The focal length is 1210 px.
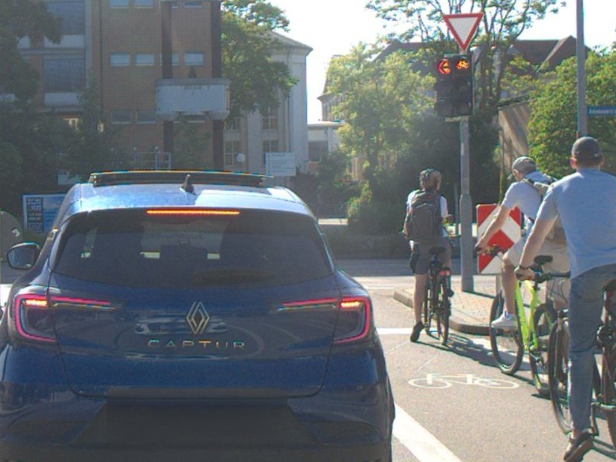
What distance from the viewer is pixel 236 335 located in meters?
4.86

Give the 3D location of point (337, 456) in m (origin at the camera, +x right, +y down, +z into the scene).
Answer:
(0.11, 0.86, 4.94)

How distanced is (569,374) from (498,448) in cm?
77

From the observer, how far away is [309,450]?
4.88m

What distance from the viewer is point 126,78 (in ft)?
257

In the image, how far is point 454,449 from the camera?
7.55 m

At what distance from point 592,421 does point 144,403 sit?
3384mm

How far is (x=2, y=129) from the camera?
61799 mm

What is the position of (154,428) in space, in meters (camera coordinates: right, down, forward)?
(-0.63, 0.77, 4.95)

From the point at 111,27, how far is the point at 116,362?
7558 centimetres

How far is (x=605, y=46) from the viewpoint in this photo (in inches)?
1869

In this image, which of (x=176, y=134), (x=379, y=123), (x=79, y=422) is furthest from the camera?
(x=379, y=123)

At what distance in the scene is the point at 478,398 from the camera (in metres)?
9.39

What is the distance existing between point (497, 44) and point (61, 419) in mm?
68035

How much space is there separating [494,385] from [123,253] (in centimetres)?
552

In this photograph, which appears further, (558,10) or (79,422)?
(558,10)

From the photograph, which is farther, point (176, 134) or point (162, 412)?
point (176, 134)

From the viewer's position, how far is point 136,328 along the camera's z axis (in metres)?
4.81

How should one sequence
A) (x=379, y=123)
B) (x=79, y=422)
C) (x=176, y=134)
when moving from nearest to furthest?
1. (x=79, y=422)
2. (x=176, y=134)
3. (x=379, y=123)

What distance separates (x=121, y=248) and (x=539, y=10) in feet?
210

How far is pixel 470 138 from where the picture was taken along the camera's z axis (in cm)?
3973

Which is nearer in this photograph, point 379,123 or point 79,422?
point 79,422

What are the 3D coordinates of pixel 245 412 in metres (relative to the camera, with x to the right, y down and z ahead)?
(-0.26, 0.69, 4.90)
